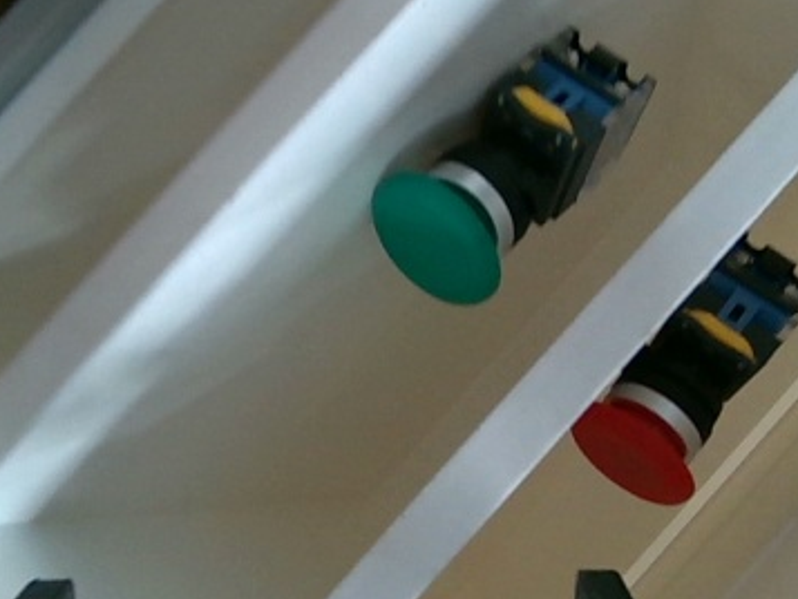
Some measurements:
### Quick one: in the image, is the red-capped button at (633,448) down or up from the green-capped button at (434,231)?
down

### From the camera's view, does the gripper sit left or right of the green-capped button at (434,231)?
left

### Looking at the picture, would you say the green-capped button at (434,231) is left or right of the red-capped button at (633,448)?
left

